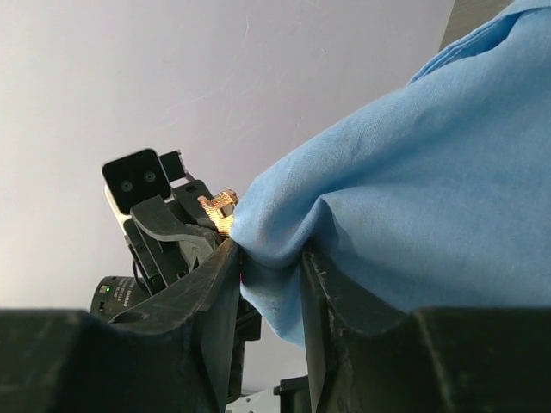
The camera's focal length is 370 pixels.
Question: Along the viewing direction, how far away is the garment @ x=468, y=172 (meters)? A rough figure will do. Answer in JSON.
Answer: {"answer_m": 0.14}

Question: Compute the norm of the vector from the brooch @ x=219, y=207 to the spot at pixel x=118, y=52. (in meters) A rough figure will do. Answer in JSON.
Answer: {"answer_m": 0.47}

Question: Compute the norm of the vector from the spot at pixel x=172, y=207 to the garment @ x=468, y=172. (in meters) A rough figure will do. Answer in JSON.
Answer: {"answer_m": 0.18}

